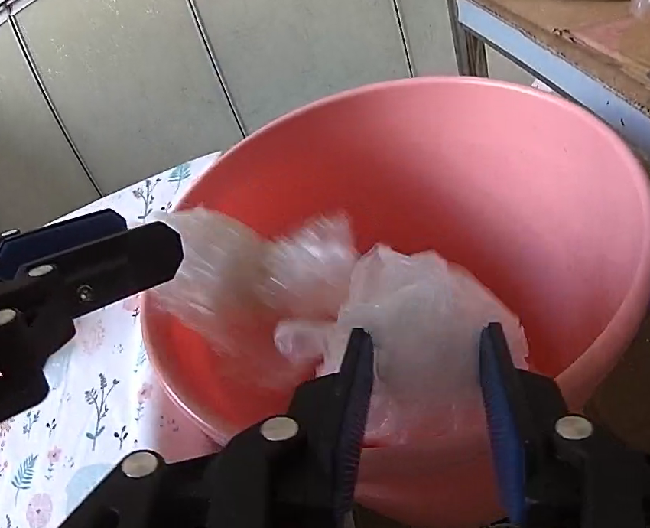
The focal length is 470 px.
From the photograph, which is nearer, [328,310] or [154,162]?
[328,310]

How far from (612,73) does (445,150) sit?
0.375 ft

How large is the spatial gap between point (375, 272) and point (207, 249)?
0.067 metres

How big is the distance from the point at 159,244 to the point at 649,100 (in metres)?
0.239

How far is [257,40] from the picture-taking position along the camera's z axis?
888 millimetres

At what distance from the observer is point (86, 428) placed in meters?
0.212

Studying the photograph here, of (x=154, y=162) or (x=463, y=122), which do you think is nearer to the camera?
(x=463, y=122)

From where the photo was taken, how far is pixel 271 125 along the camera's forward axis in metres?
0.268

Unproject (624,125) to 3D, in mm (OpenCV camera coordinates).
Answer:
(172, -79, 225)

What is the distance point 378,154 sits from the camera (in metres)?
0.283

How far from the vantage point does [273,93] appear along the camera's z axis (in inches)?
38.27

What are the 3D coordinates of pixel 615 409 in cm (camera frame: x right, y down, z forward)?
(30.7, 16.9, 42.8)

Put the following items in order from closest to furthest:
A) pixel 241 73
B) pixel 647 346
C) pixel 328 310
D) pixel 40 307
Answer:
pixel 40 307
pixel 328 310
pixel 647 346
pixel 241 73

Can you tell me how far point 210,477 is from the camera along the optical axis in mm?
80

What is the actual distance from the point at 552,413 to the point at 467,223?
227 mm

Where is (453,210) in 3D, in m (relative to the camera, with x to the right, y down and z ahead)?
(0.083, -0.034, 0.294)

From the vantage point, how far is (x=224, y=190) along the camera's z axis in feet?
0.839

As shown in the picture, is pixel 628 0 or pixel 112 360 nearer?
pixel 112 360

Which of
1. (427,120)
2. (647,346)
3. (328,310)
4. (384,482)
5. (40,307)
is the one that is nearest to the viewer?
(40,307)

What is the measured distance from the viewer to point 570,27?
268 mm

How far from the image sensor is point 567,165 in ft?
0.701

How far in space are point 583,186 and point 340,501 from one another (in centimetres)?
20.1

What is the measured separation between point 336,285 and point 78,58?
98.5 cm
